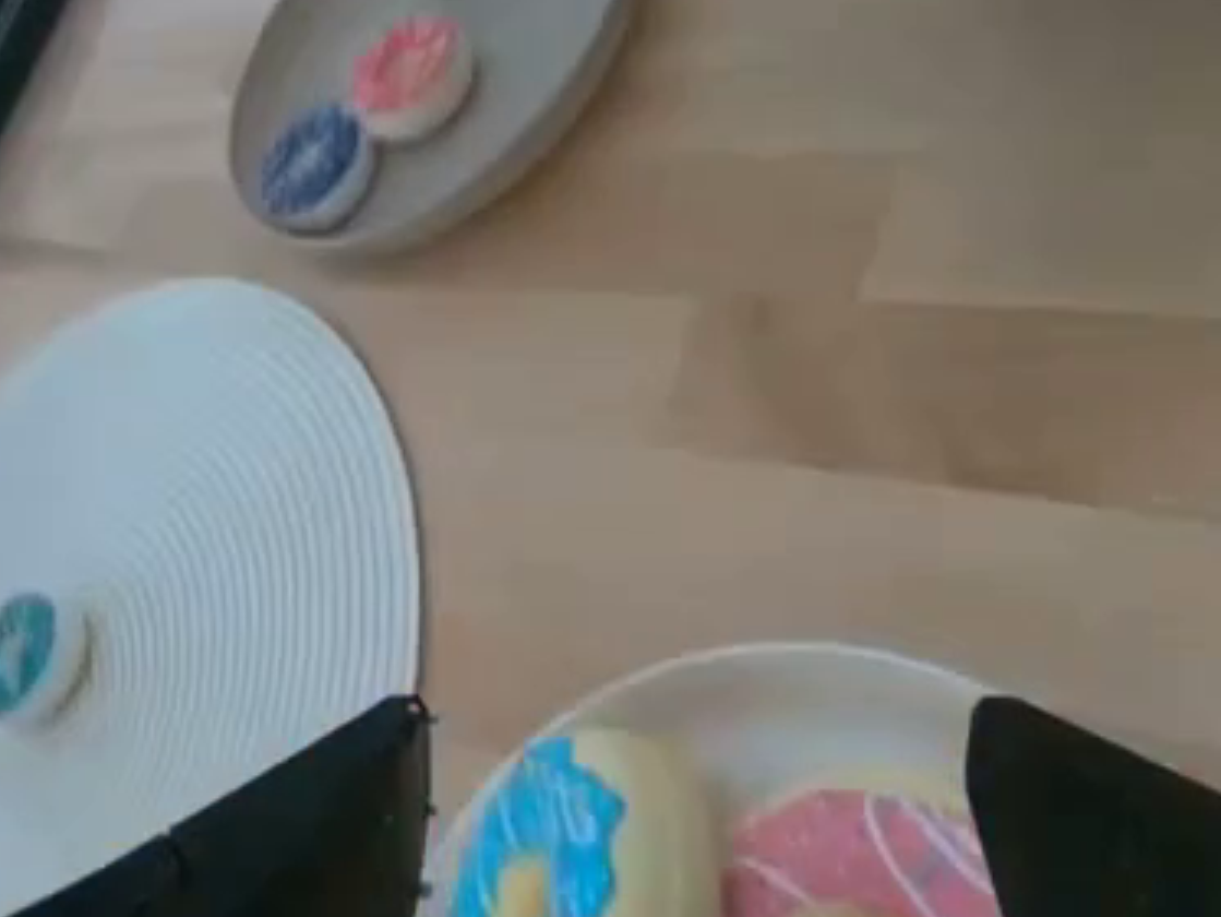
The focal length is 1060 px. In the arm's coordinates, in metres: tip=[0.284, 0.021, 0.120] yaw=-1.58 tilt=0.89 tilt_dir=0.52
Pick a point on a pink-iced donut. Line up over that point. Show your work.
Pink-iced donut: pixel (859, 862)
Where the gripper would land: (1025, 863)
Offset right in the image: about -0.024 m
Offset up in the image: about -0.001 m
Image right, in the arm's axes = (cos(yaw), sin(yaw)) = (cos(-1.58), sin(-1.58)) = (-0.009, -1.000)
Image up, in the arm's axes = (-sin(yaw), cos(yaw)) = (1.000, -0.009)
Move = offset right * image right + offset up * image up = -0.024 * (-0.009, -1.000) + (-0.001) * (1.000, -0.009) = (-0.001, 0.024) m
New position = tip + move = (0.284, 0.021) + (-0.001, 0.024) = (0.283, 0.045) m
Distance to move = sqrt((-0.001)^2 + 0.024^2) = 0.024 m
Lined up already (within 0.02 m)? 0.024 >= 0.02, so no
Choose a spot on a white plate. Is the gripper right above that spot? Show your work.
White plate: pixel (793, 715)
Where the gripper would land: (1025, 863)
Offset right in the image: about -0.043 m
Offset up in the image: about 0.033 m
Image right, in the arm's axes = (cos(yaw), sin(yaw)) = (cos(-1.58), sin(-1.58)) = (-0.009, -1.000)
Image up, in the arm's axes = (-sin(yaw), cos(yaw)) = (1.000, -0.009)
Move = offset right * image right + offset up * image up = -0.043 * (-0.009, -1.000) + 0.033 * (1.000, -0.009) = (0.033, 0.043) m
New position = tip + move = (0.284, 0.021) + (0.033, 0.043) = (0.317, 0.064) m
Distance to move = sqrt(0.033^2 + 0.043^2) = 0.054 m
Lined up (within 0.02 m)? 0.054 >= 0.02, so no
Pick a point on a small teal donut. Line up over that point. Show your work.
Small teal donut: pixel (27, 646)
Where the gripper would land: (1025, 863)
Offset right in the image: about -0.327 m
Offset up in the image: about 0.087 m
Image right, in the arm's axes = (cos(yaw), sin(yaw)) = (cos(-1.58), sin(-1.58)) = (-0.009, -1.000)
Image up, in the arm's axes = (-sin(yaw), cos(yaw)) = (1.000, -0.009)
Move = offset right * image right + offset up * image up = -0.327 * (-0.009, -1.000) + 0.087 * (1.000, -0.009) = (0.090, 0.326) m
New position = tip + move = (0.284, 0.021) + (0.090, 0.326) = (0.374, 0.347) m
Distance to move = sqrt(0.090^2 + 0.326^2) = 0.338 m
Lined up already (within 0.02 m)? 0.338 >= 0.02, so no
